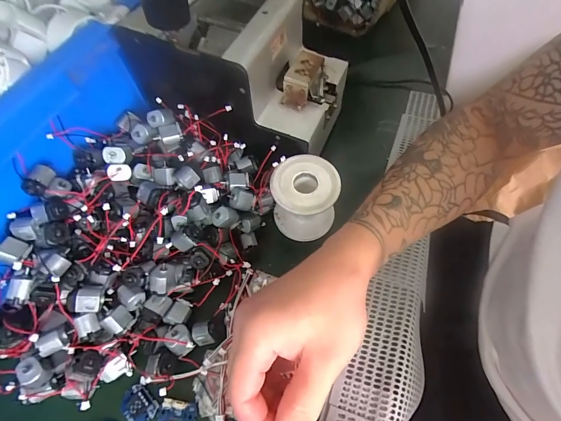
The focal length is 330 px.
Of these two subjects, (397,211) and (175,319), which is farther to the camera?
(175,319)

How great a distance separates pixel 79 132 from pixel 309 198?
0.707 feet

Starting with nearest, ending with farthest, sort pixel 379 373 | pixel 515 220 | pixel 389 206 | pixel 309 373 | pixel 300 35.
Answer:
pixel 309 373 < pixel 389 206 < pixel 379 373 < pixel 300 35 < pixel 515 220

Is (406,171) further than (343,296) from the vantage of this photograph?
Yes

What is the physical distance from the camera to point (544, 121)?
0.832 feet

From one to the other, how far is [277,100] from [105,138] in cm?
17.3

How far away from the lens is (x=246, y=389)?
7.85 inches

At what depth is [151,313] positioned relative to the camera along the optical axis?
0.931ft

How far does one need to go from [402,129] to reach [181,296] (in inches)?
12.58

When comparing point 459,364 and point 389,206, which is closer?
point 389,206

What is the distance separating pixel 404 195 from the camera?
26.1 centimetres

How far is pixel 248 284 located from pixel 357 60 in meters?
0.475

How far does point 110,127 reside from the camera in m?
0.340

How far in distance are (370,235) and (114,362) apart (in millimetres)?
228

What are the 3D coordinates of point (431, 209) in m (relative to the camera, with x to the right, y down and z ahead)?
(0.129, -0.001, 0.268)

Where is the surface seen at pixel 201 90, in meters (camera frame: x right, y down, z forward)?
(-0.076, -0.118, 0.319)

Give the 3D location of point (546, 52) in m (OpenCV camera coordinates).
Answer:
(0.219, -0.130, 0.246)

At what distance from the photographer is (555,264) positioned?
25.5 centimetres

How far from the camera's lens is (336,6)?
0.484m

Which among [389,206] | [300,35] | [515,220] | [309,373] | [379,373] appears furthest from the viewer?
[515,220]

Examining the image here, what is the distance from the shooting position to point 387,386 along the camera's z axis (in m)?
0.272

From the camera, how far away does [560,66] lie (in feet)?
0.765

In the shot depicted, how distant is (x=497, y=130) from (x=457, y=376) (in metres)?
0.263
